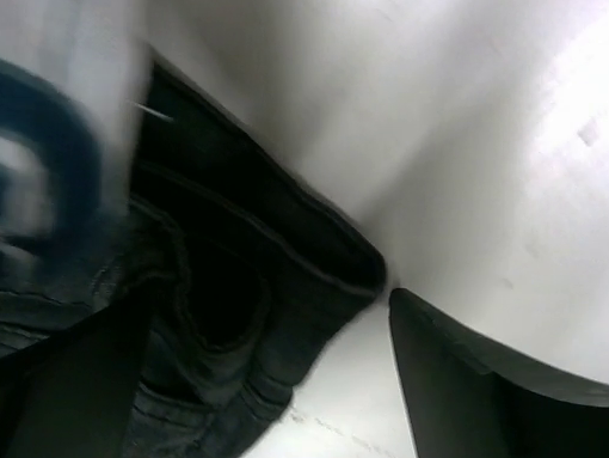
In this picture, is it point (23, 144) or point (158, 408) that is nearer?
point (23, 144)

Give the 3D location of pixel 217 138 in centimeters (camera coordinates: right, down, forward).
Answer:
(-2.6, -2.7, 14.1)

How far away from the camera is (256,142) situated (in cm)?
14.1

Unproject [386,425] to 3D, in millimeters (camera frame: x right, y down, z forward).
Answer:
(33, 78, 188)

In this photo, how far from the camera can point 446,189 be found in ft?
0.440

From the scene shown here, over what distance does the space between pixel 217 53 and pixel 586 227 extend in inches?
4.38

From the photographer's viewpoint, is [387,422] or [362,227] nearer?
[362,227]

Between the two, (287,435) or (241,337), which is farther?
(287,435)

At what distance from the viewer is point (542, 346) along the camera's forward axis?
153mm

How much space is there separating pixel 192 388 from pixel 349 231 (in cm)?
8.8

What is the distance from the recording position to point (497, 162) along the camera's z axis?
5.01 inches

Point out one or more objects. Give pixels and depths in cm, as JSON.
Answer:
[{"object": "bunched waistband", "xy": [223, 309], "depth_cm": 16.8}]

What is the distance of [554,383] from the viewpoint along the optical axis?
0.076 metres

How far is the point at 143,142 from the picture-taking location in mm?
143

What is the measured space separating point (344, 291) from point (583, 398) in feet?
0.318

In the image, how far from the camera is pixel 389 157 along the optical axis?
5.24 inches

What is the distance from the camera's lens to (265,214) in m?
0.151
